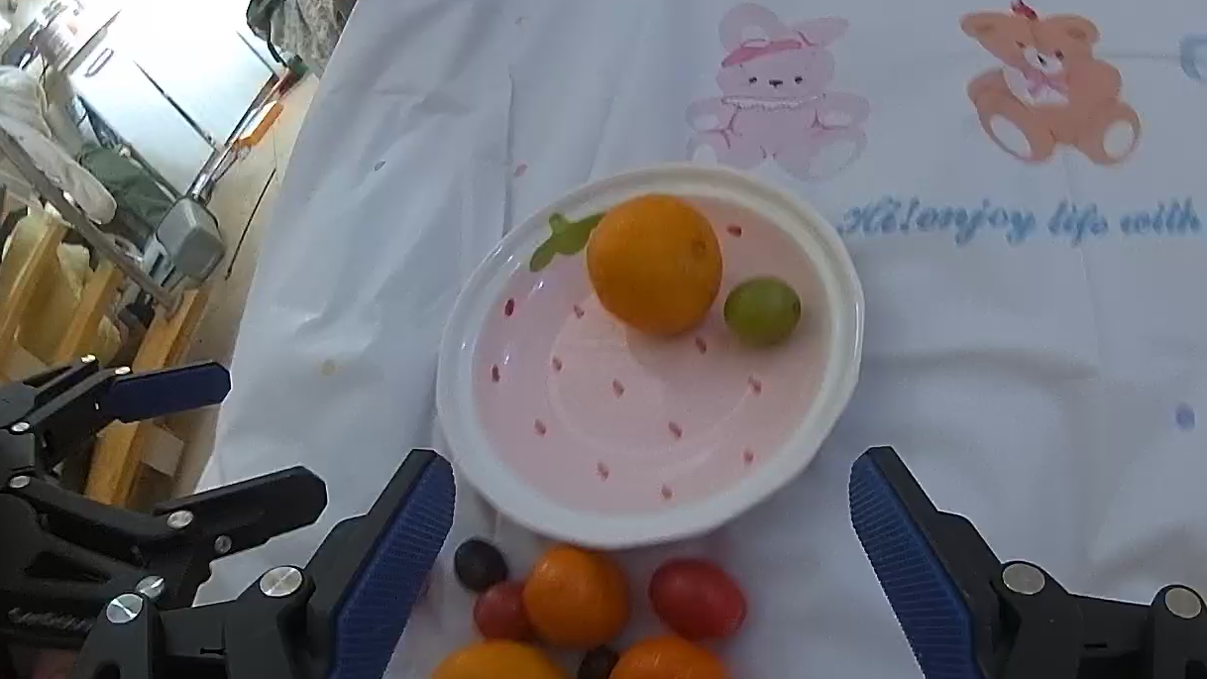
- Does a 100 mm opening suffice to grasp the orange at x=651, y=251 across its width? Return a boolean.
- True
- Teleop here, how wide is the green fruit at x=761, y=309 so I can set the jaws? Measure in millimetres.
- About 31 mm, judging by the image.
